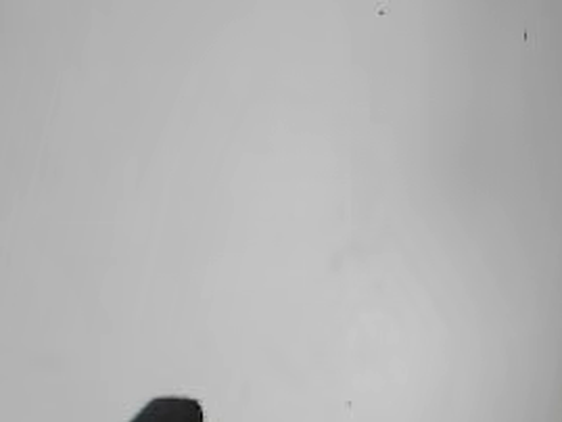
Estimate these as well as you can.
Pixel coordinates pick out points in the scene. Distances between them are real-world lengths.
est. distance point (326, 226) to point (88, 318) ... 8.5cm.
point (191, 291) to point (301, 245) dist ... 4.0cm.
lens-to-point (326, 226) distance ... 32.0cm.
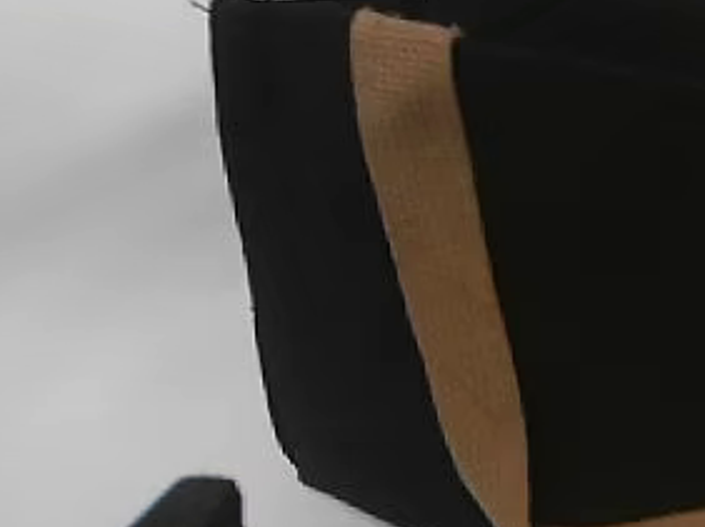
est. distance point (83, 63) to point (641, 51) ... 35.0cm.
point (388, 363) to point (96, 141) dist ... 23.8cm.
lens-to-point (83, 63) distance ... 55.7cm.
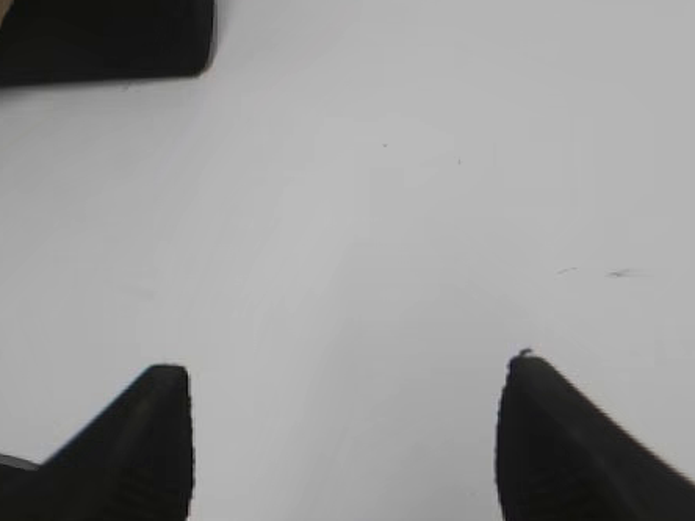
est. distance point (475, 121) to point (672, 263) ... 13.0cm.
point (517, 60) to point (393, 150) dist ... 10.8cm.
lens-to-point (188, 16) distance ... 41.5cm.
